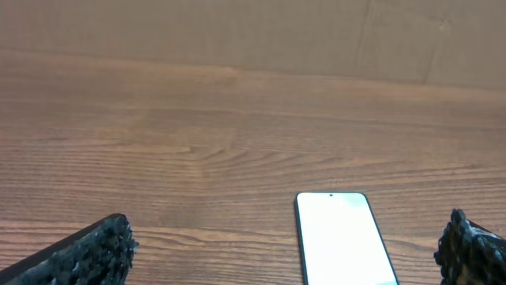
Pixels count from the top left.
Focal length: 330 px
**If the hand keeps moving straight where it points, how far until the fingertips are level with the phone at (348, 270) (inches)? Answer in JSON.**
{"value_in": 4.4}

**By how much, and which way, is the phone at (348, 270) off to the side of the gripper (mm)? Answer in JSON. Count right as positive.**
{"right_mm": 46}

